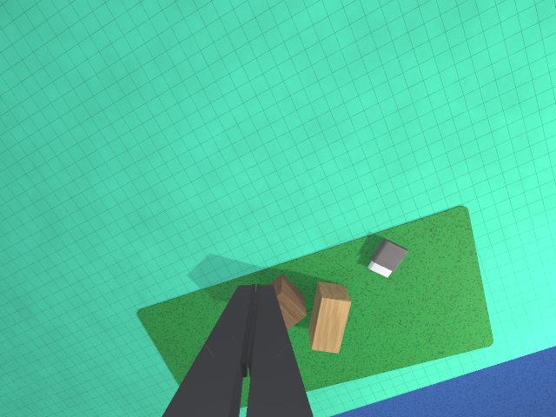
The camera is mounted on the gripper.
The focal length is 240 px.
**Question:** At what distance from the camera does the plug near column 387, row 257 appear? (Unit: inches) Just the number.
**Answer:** 12.0

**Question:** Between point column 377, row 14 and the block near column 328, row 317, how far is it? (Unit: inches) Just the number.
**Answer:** 13.7

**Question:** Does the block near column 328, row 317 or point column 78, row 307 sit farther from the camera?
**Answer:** point column 78, row 307

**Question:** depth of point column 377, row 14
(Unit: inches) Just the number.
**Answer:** 9.9

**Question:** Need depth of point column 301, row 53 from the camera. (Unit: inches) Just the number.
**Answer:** 10.4

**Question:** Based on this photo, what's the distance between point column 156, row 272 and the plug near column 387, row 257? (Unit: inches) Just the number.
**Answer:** 12.4

